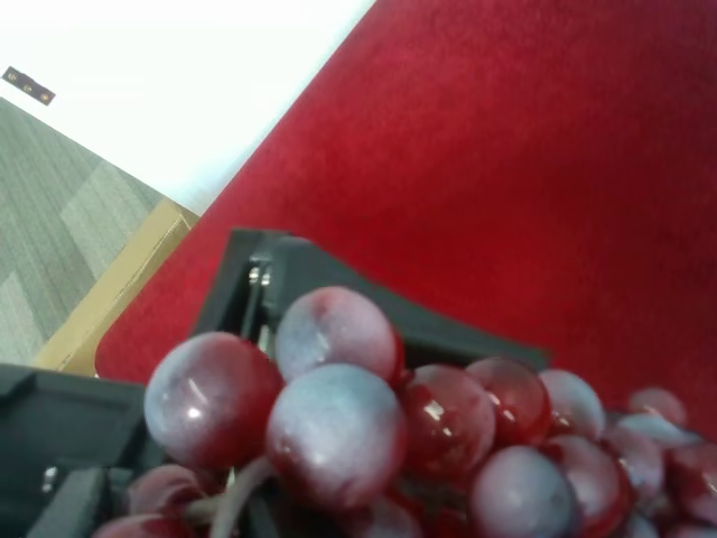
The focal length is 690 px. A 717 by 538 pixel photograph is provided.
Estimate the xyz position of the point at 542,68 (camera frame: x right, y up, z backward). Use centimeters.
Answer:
(11.0, 13.2, -42.8)

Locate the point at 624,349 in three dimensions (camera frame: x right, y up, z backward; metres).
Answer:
(0.135, -0.034, -0.359)

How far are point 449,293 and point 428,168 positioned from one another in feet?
0.28

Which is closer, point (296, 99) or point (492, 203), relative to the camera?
point (492, 203)

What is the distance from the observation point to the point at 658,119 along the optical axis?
1.292 feet

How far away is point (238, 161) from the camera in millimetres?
568

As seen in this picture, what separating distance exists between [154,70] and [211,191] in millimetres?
126

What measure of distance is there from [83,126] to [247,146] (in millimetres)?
123

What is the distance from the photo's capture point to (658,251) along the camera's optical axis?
369 mm

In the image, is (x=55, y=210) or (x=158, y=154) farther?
(x=55, y=210)

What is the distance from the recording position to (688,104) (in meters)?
0.39

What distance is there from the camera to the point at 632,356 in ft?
1.17

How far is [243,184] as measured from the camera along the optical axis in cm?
48.1

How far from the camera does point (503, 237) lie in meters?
0.40

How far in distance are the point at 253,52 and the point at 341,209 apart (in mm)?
144

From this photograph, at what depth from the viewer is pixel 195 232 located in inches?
19.13

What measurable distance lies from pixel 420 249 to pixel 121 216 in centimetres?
102.6

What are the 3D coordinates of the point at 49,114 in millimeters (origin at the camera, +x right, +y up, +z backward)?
(-218, 116, -481)

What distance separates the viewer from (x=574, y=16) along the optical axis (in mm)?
431

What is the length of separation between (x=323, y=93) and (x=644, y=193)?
8.79 inches

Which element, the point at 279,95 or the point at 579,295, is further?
the point at 279,95

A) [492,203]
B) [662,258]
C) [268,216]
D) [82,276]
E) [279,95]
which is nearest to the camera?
[662,258]

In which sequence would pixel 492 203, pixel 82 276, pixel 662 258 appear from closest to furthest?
pixel 662 258
pixel 492 203
pixel 82 276
